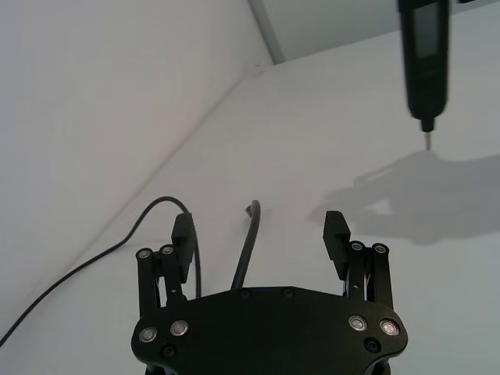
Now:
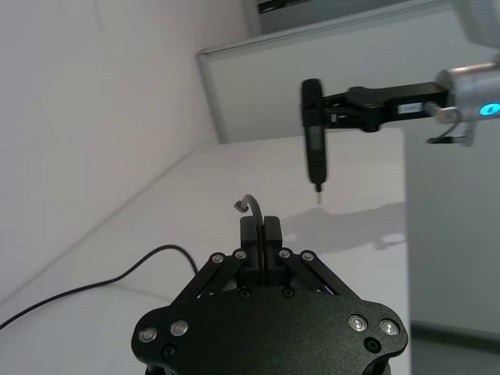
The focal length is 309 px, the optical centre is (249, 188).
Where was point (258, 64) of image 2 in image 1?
out of view
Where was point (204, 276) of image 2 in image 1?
on the gripper
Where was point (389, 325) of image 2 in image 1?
on the gripper
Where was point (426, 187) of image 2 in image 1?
out of view
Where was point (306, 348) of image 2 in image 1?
on the gripper
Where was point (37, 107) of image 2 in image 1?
out of view
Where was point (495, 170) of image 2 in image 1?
out of view
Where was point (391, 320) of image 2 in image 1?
on the gripper
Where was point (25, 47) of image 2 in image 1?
out of view
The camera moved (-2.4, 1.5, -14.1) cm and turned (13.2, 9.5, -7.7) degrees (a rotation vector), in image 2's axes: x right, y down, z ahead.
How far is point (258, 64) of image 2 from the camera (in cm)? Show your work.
In image 1: out of view, so can't triangulate
Depth by eye ≈ 87.2 cm
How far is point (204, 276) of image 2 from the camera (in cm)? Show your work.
In image 1: it moves with the camera, so can't triangulate
Depth by eye ≈ 13.9 cm
